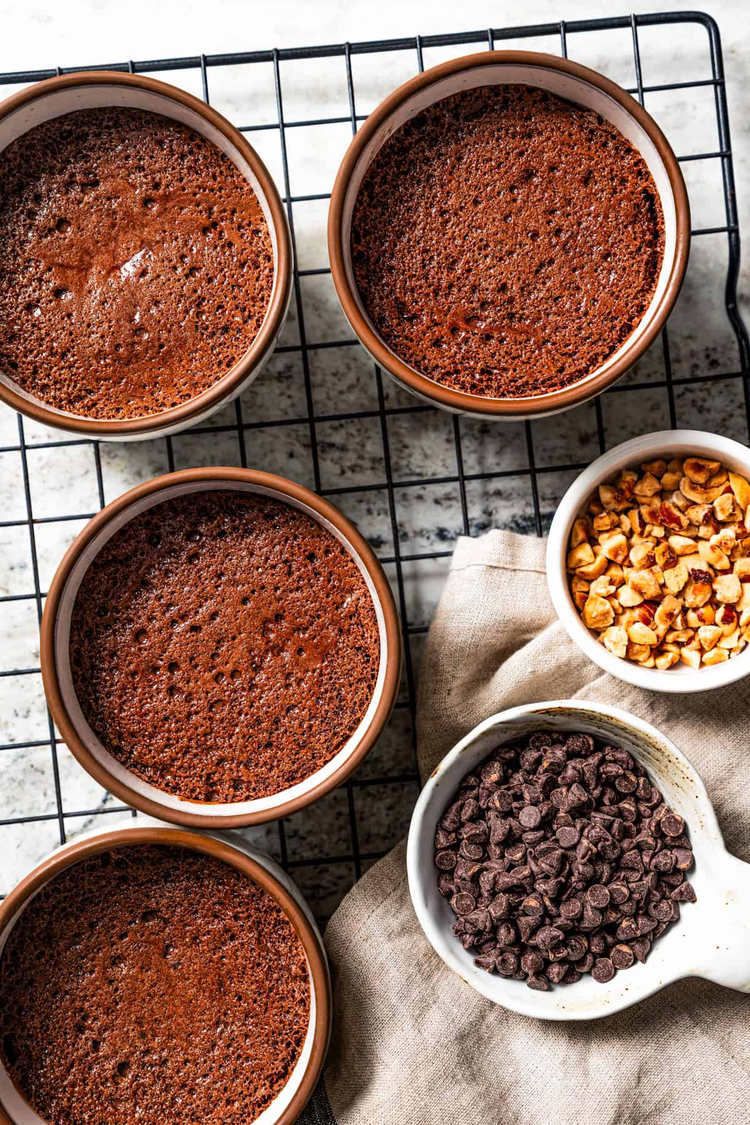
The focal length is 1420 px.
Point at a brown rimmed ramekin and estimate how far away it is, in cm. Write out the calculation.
Position in the image: (571, 91)
Endpoints: (464, 412), (551, 57)
Size in the image = √((551 − 464)² + (412 − 57)²) = 366 px
Physical size ≈ 9.9 cm
Depth = focal length × physical size / size in the image = 1420 × 9.9 / 366 = 38.4 cm
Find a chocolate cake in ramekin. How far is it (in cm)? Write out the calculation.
Position in the image: (507, 233)
Endpoints: (450, 409), (565, 61)
Size in the image = √((565 − 450)² + (409 − 61)²) = 367 px
Physical size ≈ 10.1 cm
Depth = focal length × physical size / size in the image = 1420 × 10.1 / 367 = 39.1 cm
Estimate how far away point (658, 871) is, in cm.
39.7
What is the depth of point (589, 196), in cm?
39.3
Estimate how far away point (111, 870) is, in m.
0.40
